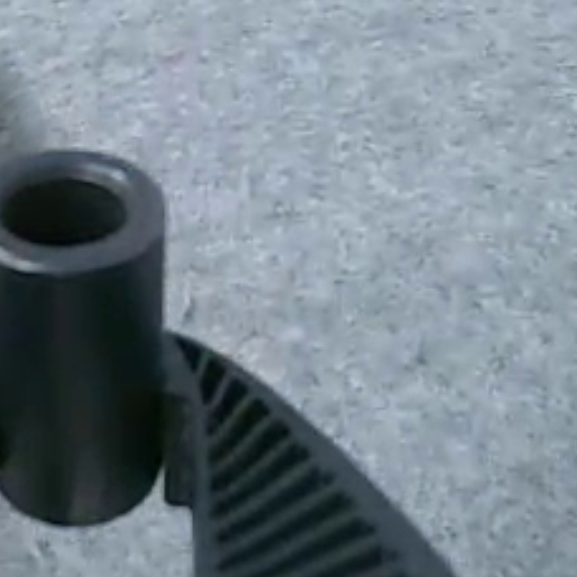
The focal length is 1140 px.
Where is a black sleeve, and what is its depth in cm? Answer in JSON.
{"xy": [69, 320], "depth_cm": 11.3}
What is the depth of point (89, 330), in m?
0.114
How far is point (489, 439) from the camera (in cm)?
32.7
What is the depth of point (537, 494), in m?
0.313
